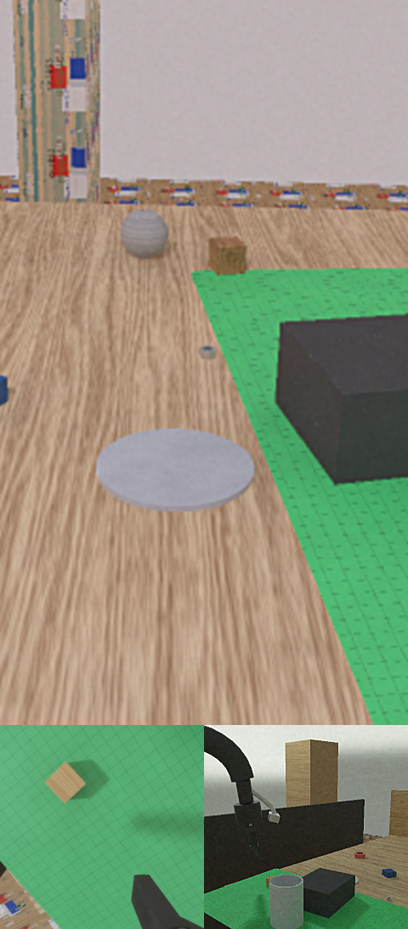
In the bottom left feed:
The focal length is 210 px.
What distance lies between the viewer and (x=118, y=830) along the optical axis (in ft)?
0.737

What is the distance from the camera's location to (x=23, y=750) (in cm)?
19.5

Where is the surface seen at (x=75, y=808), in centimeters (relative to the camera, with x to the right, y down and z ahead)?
(-2.7, -1.9, 21.4)

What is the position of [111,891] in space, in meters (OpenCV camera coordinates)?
(0.010, 0.071, 0.241)

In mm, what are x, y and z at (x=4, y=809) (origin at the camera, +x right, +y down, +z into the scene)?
(-100, -18, 206)

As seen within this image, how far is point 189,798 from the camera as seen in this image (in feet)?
0.735

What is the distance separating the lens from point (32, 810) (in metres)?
0.209

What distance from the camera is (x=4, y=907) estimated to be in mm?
1235

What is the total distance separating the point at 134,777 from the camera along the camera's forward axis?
0.213 metres

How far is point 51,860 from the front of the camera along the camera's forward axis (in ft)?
0.738

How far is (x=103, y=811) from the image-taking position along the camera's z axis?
218mm

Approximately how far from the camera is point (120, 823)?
22.3 centimetres
